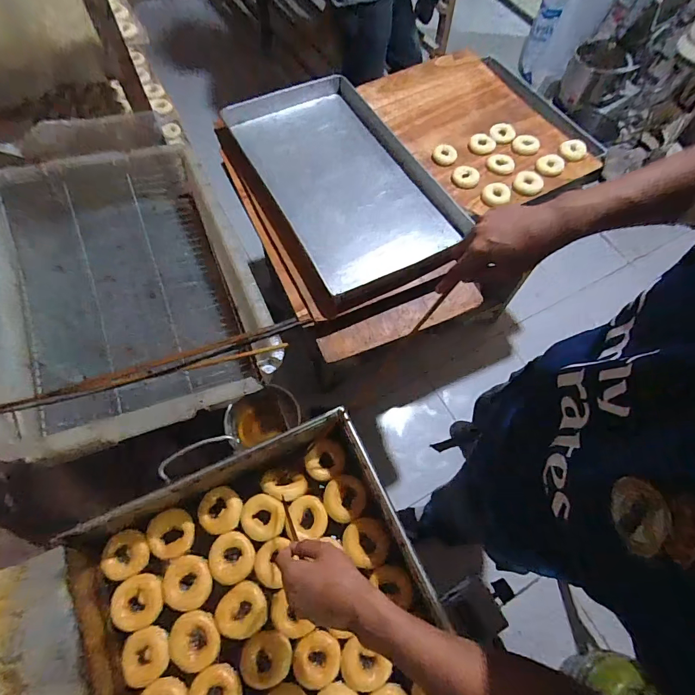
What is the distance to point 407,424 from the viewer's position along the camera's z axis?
1.550m

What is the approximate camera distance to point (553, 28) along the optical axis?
211.5cm

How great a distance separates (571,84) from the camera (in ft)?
6.638

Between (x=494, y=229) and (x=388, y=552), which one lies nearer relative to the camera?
(x=494, y=229)

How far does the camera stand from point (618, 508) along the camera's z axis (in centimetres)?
27.3

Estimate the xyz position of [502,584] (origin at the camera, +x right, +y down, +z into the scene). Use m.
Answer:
(0.306, 0.467, 0.787)

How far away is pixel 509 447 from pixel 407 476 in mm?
934

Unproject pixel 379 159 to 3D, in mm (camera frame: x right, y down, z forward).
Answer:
(84, -490, 1043)

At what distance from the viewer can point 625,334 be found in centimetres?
37.5

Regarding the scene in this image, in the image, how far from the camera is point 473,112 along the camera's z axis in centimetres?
112.0

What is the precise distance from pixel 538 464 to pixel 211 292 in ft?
2.385

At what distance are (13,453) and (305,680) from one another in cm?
55.2

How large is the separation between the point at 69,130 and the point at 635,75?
2.504 m

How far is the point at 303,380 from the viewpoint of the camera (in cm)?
149.4

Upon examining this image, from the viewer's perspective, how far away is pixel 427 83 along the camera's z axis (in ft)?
3.808

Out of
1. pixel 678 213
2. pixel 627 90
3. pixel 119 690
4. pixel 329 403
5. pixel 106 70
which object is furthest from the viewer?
pixel 627 90

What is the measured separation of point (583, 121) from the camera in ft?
6.825

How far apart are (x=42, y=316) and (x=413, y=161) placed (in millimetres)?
926

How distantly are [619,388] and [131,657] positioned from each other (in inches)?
29.59

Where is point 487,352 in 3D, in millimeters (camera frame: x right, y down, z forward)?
(601, 20, 1717)

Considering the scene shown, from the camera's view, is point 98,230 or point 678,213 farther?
point 98,230

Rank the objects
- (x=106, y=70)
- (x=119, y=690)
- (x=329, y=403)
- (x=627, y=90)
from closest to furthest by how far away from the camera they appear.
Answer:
(x=119, y=690) → (x=106, y=70) → (x=329, y=403) → (x=627, y=90)

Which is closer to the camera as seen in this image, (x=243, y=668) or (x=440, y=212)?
(x=243, y=668)
